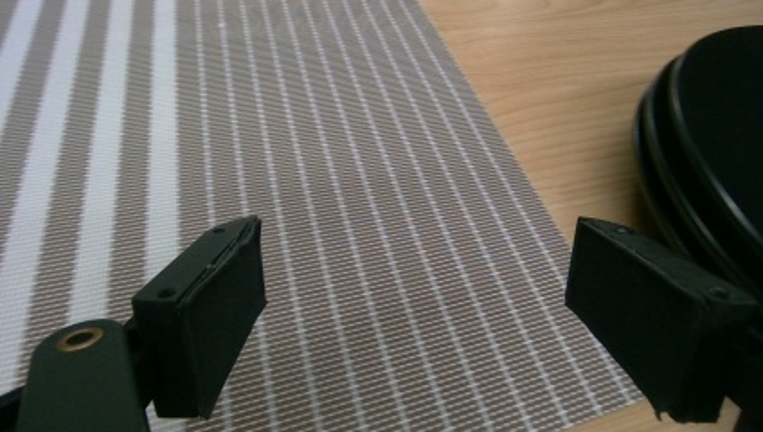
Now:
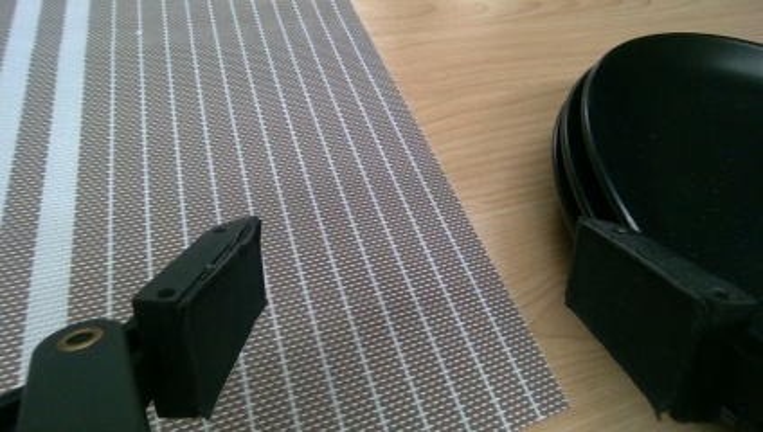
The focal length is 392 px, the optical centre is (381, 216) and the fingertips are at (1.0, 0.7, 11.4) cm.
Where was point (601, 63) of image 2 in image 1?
[688, 56]
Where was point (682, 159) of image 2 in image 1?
out of view
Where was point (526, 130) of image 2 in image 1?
[597, 124]
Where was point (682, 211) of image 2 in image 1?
out of view
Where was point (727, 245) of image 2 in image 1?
out of view
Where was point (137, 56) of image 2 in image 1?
[222, 47]
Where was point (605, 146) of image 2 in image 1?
[705, 137]
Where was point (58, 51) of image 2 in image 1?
[153, 43]
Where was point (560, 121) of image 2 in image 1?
[642, 113]
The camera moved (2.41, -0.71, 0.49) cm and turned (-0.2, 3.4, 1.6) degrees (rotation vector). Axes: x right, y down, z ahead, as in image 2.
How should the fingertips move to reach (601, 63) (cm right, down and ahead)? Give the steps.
Same point in image 1: (688, 56)
Lens distortion: small
Without the rotation = (688, 56) rotated by (0.2, -3.4, -1.6) degrees = (648, 53)
Shift in x = 648 - 601 = 47 px
Pixels from centre = 648 - 381 = 267 px
Depth = (focal length × move right - pixels from centre × move ahead) / shift = (392 × 2.41 - 267 × 0.49) / 47 = (944.72 - 130.83) / 47 = 813.89 / 47 = 17.3 cm
Right of the camera = (x - centre x) × depth / focal length = (601 - 381) × 17.3 / 392 = 9.7 cm
Down from the camera = (y - centre y) × depth / focal length = (63 - 216) × 17.3 / 392 = -6.8 cm
Offset = (right, down, depth) - fingertips = (9.7, -6.8, 17.3) - (1.0, 0.7, 11.4) = (8.7, -7.5, 5.9) cm
If I closed now, would that point be between the fingertips? no
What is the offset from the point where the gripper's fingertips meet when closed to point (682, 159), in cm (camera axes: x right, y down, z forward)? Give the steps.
Same point in image 1: out of view, so can't triangulate
Depth ≈ 17.8 cm
Right of the camera = (x - centre x) × depth / focal length = (682 - 381) × 17.8 / 392 = 13.7 cm
Down from the camera = (y - centre y) × depth / focal length = (159 - 216) × 17.8 / 392 = -2.6 cm
Offset = (right, down, depth) - fingertips = (13.7, -2.6, 17.8) - (1.0, 0.7, 11.4) = (12.7, -3.3, 6.4) cm
If I closed now, would that point be between the fingertips? no
